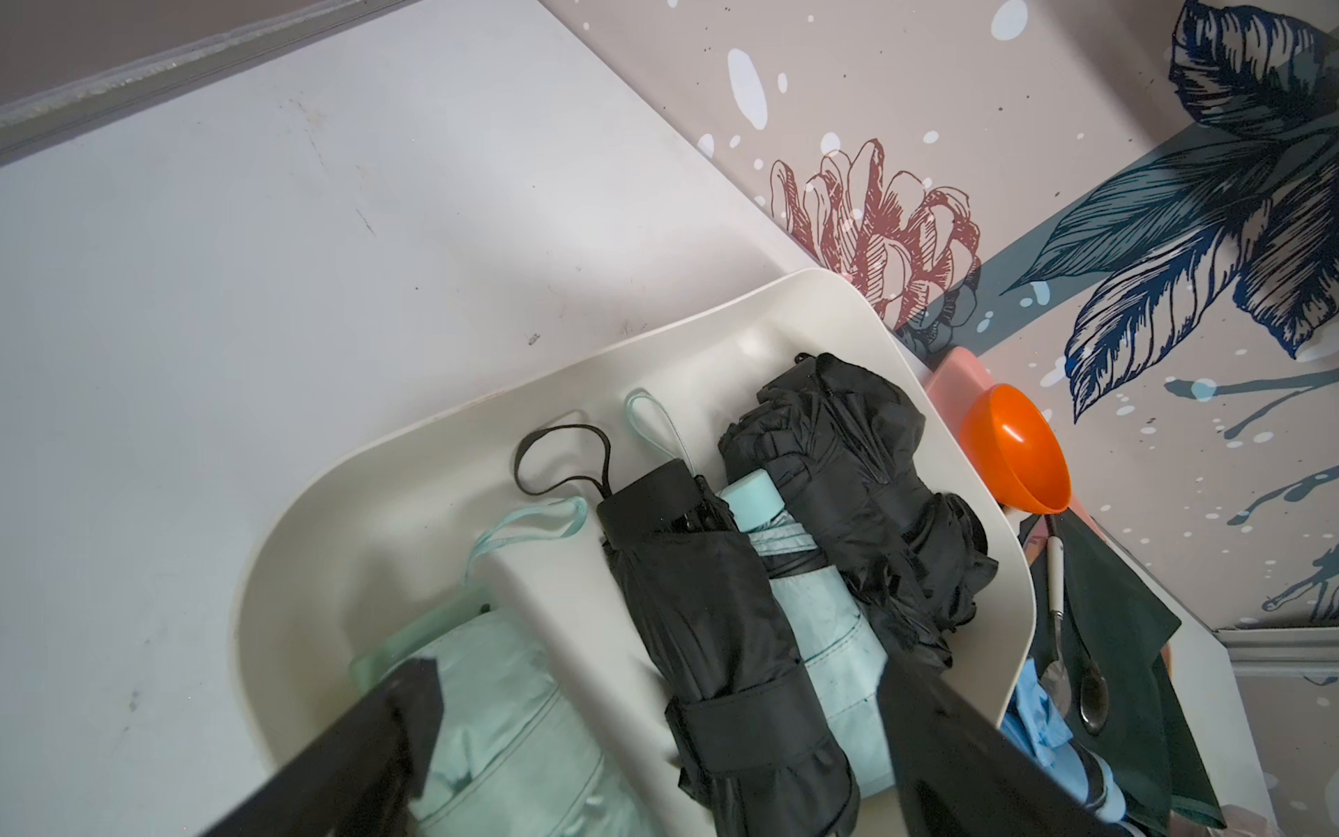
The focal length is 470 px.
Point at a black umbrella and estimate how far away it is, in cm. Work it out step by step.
Position in the image: (834, 428)
Edges: (769, 384), (974, 605)
Size in the image = √((974 − 769)² + (605 − 384)²) = 301 px
Physical size ≈ 18.1 cm
Depth = focal length × physical size / size in the image = 470 × 18.1 / 301 = 28.3 cm
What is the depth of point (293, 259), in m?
0.233
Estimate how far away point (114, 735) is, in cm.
15.2
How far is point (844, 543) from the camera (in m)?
0.265
